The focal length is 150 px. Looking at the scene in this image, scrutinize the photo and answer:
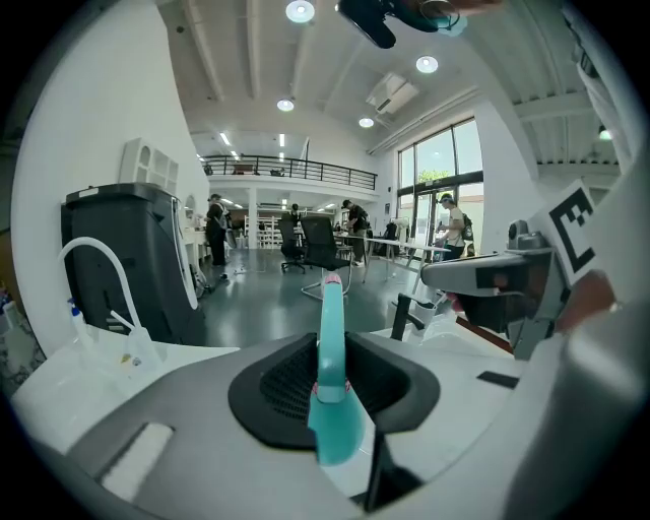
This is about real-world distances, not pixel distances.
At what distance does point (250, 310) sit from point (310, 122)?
6539mm

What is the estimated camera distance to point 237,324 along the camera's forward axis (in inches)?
45.39

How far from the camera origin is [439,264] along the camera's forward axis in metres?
0.140

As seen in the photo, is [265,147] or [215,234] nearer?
[215,234]

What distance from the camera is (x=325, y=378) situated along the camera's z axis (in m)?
0.075

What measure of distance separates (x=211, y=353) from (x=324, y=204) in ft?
21.415

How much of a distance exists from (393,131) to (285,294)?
20.725 feet

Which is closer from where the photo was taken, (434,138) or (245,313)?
(245,313)

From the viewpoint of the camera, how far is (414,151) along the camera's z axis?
4370 millimetres

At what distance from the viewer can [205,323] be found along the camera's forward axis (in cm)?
105.5

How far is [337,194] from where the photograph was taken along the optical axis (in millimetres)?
5608

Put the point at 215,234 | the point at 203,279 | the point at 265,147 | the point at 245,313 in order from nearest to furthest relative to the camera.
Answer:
the point at 245,313 → the point at 203,279 → the point at 215,234 → the point at 265,147

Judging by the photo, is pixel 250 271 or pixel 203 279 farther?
pixel 250 271

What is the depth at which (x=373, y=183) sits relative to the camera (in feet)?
19.647

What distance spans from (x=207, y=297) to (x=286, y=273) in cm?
138.5

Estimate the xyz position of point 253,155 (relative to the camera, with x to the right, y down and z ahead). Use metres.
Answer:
(-2.721, -3.800, 4.710)

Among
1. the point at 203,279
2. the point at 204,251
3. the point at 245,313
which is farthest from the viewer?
the point at 204,251

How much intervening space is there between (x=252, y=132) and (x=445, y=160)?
264.05 inches

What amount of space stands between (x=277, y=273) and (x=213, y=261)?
148.1 centimetres

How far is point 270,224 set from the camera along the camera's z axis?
5546 mm

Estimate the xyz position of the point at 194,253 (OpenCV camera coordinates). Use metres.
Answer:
(-2.074, -0.086, 1.959)

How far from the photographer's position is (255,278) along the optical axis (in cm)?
231.2

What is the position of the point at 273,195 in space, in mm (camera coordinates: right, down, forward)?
(-2098, -2486, 5577)
